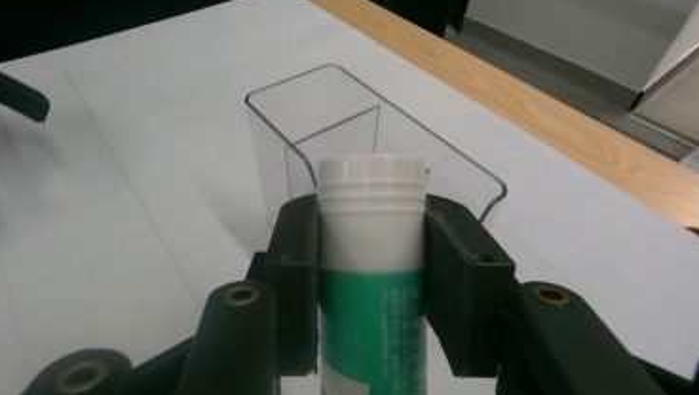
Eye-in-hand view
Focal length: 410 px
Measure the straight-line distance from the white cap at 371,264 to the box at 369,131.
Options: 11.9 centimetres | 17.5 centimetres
17.5 centimetres
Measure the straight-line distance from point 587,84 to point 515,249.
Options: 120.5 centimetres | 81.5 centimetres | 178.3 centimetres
178.3 centimetres
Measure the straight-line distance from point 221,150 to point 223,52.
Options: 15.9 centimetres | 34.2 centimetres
15.9 centimetres
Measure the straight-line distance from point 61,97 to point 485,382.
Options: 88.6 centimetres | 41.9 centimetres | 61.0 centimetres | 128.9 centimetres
41.9 centimetres
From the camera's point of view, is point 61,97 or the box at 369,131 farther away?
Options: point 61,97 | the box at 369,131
point 61,97
